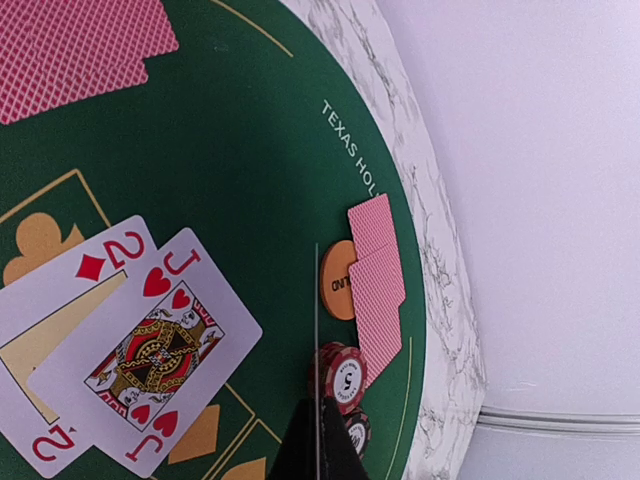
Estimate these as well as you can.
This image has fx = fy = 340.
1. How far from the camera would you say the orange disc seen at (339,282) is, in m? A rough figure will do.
Around 0.20 m.
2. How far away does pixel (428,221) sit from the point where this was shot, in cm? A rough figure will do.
About 33 cm from the camera.
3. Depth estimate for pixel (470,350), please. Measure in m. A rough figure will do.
Roughly 0.45 m from the viewpoint.
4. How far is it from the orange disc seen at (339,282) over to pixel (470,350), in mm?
The distance is about 352 mm.
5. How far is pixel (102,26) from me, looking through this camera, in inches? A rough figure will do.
The depth is 4 in.
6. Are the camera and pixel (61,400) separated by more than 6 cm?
Yes.
